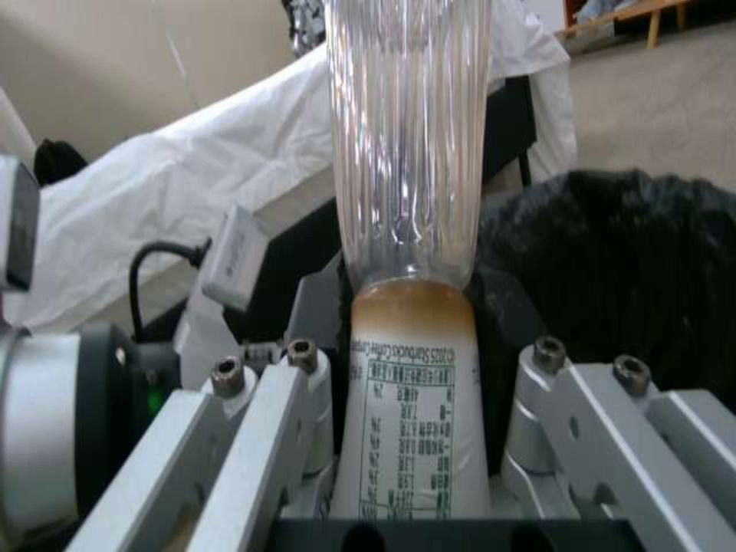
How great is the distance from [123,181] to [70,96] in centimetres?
306.9

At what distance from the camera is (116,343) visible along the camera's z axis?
169 mm

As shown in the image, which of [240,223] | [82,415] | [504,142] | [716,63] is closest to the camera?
[82,415]

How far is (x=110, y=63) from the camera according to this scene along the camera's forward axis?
9.707ft

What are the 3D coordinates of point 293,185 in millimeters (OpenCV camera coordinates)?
(-148, -127, 712)

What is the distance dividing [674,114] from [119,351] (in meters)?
1.586

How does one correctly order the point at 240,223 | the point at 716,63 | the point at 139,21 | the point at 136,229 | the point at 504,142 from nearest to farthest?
the point at 240,223 < the point at 136,229 < the point at 504,142 < the point at 716,63 < the point at 139,21

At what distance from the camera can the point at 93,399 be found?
0.513 ft

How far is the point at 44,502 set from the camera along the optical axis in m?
0.150

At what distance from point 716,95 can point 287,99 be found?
1.364 m

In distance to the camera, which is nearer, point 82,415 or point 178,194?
point 82,415

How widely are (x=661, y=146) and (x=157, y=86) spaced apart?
3465mm

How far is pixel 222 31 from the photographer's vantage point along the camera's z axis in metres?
3.326

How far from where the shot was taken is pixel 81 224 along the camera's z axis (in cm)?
59.2

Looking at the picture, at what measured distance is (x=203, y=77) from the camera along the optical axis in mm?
3285

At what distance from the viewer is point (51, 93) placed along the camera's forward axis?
109.52 inches

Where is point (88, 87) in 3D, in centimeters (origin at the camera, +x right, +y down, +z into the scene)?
(-221.9, -109.6, 290.0)

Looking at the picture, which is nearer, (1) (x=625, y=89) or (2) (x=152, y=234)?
(2) (x=152, y=234)

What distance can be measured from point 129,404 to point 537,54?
0.995m

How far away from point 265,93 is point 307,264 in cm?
25.6

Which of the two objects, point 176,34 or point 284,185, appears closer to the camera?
point 284,185

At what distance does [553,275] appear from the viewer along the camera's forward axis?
210 mm

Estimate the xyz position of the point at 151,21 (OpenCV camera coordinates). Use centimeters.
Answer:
(-182.1, -156.2, 306.5)
